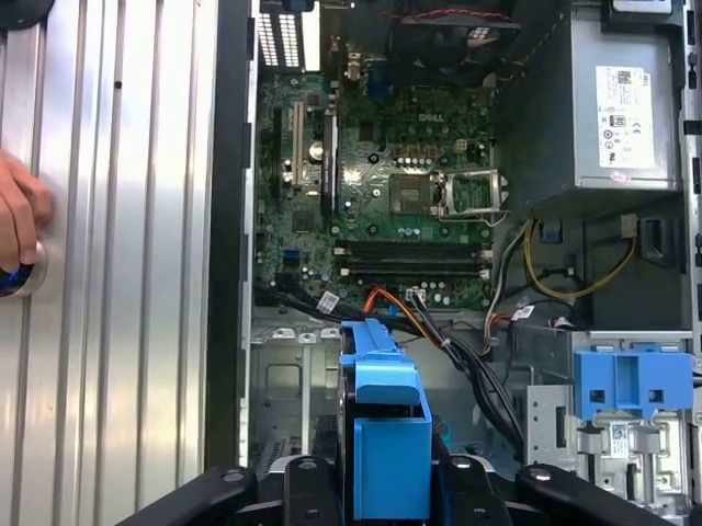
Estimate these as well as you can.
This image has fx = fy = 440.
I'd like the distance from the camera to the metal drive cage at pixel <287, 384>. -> 44.8 cm.
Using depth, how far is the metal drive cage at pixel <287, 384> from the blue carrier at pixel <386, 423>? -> 35.2 cm.
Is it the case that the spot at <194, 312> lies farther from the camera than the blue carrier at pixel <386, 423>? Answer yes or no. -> Yes.
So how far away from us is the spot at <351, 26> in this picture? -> 36.9 cm.
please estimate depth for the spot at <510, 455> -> 41.3 cm.
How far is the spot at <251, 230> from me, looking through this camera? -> 29.1 cm.
